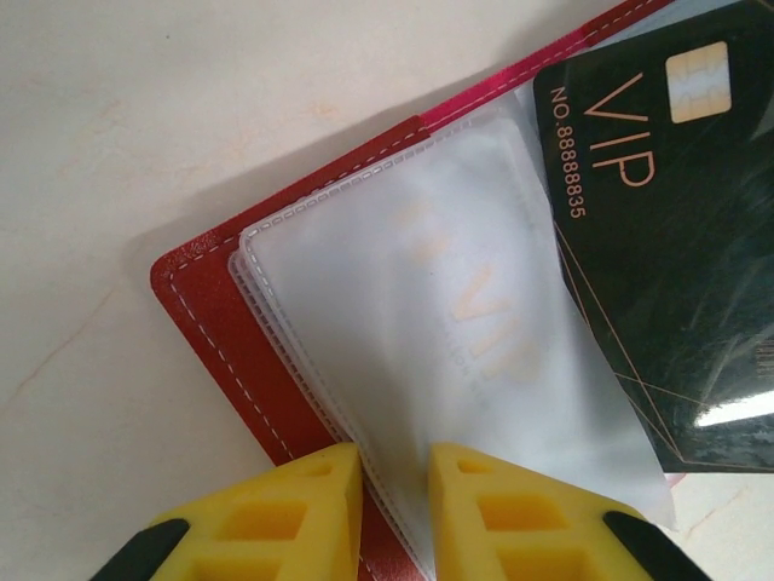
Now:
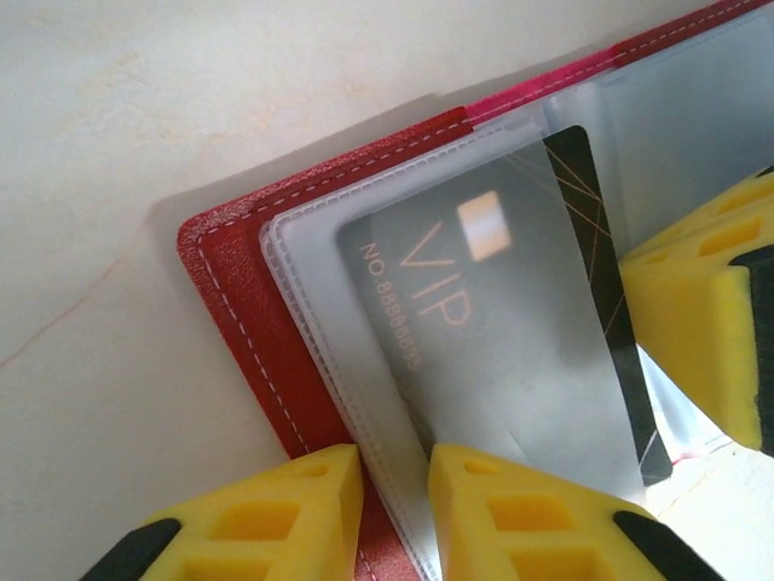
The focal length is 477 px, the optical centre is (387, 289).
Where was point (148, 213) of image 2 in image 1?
[137, 244]
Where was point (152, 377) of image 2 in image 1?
[149, 393]
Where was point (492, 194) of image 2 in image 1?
moved
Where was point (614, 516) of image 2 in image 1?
on the gripper
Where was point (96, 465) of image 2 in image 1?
[104, 474]
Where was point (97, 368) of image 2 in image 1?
[100, 386]
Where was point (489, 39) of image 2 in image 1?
[460, 47]
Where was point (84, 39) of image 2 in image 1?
[73, 94]
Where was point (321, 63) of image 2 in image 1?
[289, 90]
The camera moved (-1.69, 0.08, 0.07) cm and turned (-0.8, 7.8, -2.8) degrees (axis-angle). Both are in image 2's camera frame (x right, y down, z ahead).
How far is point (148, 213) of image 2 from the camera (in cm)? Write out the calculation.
Same point in image 1: (137, 244)
Lens distortion: small
Without the rotation = (137, 244) rotated by (0.8, -7.8, 2.8) degrees = (50, 218)
Disparity in x = 50 - 148 = -98 px
Pixels from centre = 50 - 387 = -337 px
Depth = (focal length * move right - pixels from centre * move ahead) / disparity = (477 * (-1.69) - (-337) * 0.07) / (-98) = (-806.13 - (-23.59)) / (-98) = -782.54 / (-98) = 8.0 cm
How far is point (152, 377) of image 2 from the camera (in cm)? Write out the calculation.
Same point in image 1: (149, 393)
Lens distortion: small
Without the rotation = (149, 393) rotated by (0.8, -7.8, 2.8) degrees = (57, 380)
Disparity in x = 57 - 152 = -95 px
Pixels from centre = 57 - 387 = -330 px
Depth = (focal length * move right - pixels from centre * move ahead) / disparity = (477 * (-1.69) - (-330) * 0.07) / (-95) = (-806.13 - (-23.1)) / (-95) = -783.03 / (-95) = 8.2 cm
